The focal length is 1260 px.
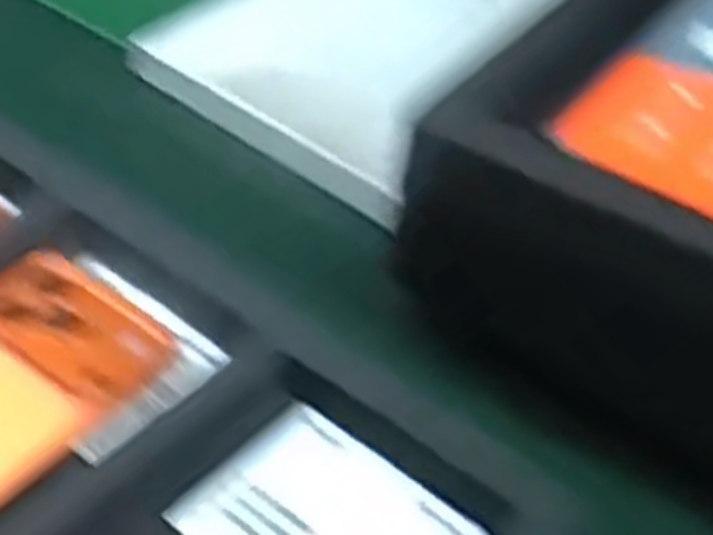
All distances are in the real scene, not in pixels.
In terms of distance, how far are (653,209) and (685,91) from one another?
75 mm

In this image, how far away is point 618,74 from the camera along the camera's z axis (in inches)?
18.13

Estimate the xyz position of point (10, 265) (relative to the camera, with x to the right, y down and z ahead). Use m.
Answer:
(-0.136, -0.001, 0.483)

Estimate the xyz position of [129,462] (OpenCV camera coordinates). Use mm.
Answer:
(-76, 66, 415)

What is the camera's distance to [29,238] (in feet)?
1.614

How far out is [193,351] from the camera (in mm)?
469

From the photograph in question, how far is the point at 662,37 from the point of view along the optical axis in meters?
0.480

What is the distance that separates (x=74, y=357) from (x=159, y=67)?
0.679 feet

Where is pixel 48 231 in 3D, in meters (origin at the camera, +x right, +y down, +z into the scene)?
(-0.124, -0.015, 0.496)

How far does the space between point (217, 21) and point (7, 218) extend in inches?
7.22

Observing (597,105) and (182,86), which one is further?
(182,86)

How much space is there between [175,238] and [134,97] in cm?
10.4

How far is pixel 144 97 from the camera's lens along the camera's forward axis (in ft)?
2.029

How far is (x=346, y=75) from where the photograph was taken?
63.6cm

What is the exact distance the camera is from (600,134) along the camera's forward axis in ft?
1.444

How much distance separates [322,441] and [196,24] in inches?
10.38

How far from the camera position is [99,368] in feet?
1.499

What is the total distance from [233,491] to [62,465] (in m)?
0.059

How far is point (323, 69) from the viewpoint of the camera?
635 mm

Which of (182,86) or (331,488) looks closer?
(331,488)
